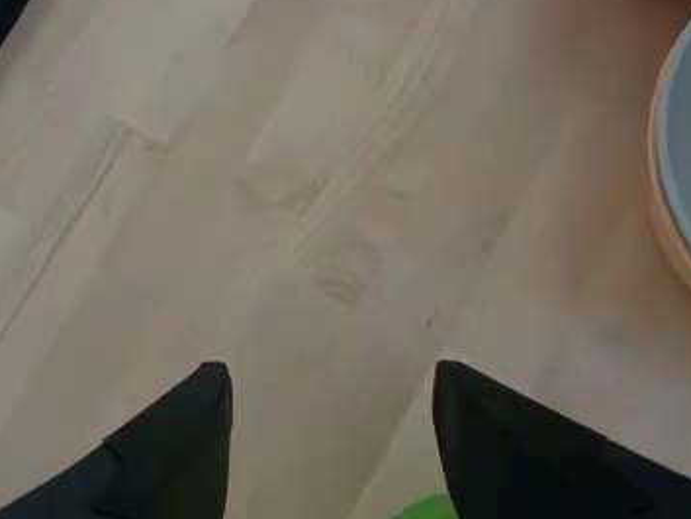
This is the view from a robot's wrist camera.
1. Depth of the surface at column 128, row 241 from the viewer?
327 mm
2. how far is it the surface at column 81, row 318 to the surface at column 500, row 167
226 mm
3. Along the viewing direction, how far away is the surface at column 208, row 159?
333 mm
